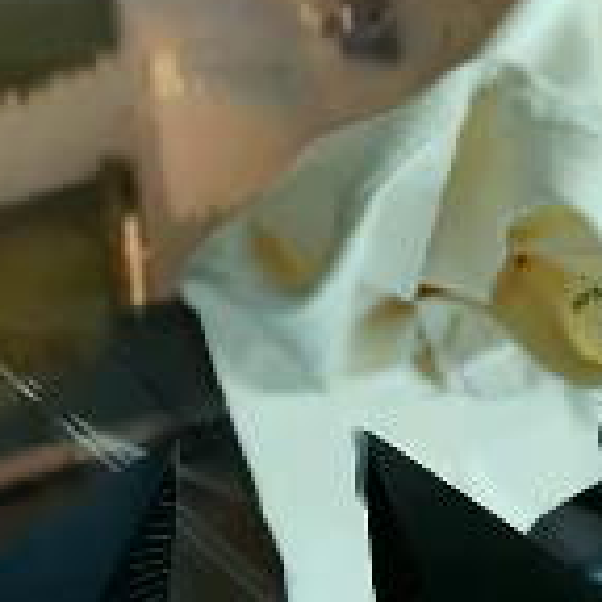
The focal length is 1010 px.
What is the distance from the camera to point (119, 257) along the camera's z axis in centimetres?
30.7

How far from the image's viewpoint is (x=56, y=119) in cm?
28.4

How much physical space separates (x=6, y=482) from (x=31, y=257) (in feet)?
0.235

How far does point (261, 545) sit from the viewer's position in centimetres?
37.2

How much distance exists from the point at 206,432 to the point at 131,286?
63 millimetres

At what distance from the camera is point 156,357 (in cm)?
32.4

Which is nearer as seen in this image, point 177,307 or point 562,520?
point 177,307

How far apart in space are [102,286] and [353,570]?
15.5 centimetres

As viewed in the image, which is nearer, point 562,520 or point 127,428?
point 127,428

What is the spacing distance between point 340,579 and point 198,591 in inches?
2.20

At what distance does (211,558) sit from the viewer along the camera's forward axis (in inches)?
14.16

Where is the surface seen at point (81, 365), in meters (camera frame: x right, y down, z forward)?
(-0.068, 0.020, 0.311)

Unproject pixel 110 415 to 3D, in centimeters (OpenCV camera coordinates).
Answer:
(-6.1, 3.7, 32.2)

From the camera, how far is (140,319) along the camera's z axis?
316 mm

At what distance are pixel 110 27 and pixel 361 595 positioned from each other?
0.233 m

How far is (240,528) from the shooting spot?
1.194ft

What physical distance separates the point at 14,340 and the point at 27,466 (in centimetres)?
4.2

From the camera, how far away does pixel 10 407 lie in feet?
0.985

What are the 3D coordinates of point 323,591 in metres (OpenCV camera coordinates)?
(0.009, 0.110, 0.377)

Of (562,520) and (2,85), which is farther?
(562,520)

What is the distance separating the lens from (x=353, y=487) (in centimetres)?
37.0
